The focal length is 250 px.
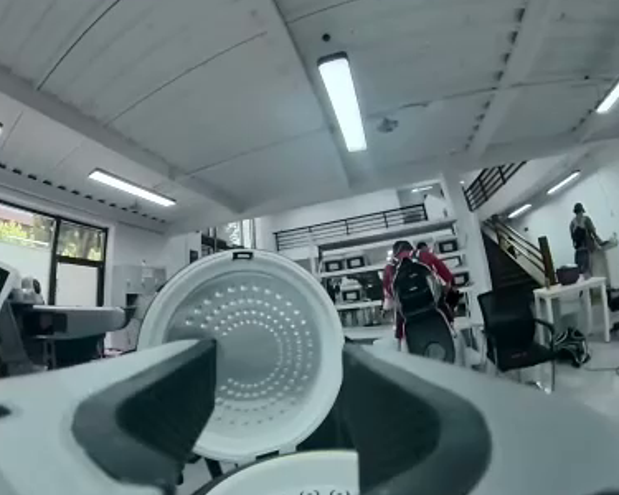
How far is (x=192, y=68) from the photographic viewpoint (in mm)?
1449

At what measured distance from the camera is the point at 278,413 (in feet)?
0.960

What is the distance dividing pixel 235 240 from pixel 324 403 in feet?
17.745

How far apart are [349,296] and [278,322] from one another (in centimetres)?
298.4

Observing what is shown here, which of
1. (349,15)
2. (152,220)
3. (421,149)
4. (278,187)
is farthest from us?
(152,220)

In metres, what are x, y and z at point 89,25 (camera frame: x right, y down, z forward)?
(-1.355, -1.392, 0.843)

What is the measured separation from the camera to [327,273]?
10.812 ft

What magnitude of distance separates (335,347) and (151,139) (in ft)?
8.979

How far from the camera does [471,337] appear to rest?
9.758 ft

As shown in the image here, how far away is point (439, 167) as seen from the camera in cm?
332.7

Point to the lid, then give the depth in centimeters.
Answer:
[246, 340], 31.3 centimeters

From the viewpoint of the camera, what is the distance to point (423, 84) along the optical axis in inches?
76.64

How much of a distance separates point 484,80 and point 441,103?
48.7cm

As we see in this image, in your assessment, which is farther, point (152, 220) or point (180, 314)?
point (152, 220)

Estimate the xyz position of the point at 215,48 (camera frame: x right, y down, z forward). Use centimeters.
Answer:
(-62.3, -137.4, 133.4)

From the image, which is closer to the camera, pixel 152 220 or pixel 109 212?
pixel 109 212

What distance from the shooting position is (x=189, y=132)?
2162 millimetres

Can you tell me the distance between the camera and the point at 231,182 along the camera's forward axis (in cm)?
334.5
